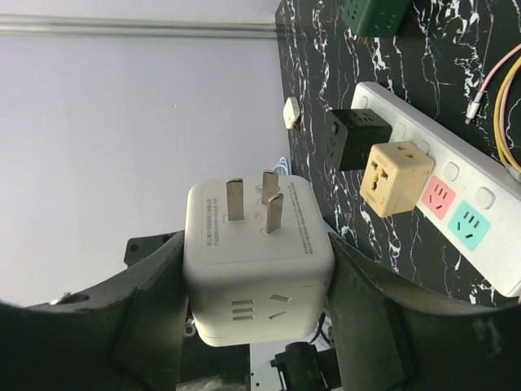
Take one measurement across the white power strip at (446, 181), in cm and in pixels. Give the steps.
Actual span ≈ 8.0 cm
Edges: (419, 208), (478, 150)
Span in pixels = √((478 − 419)² + (208 − 150)²) = 83 px
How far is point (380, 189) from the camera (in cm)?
33.2
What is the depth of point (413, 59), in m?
0.369
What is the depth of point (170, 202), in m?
0.803
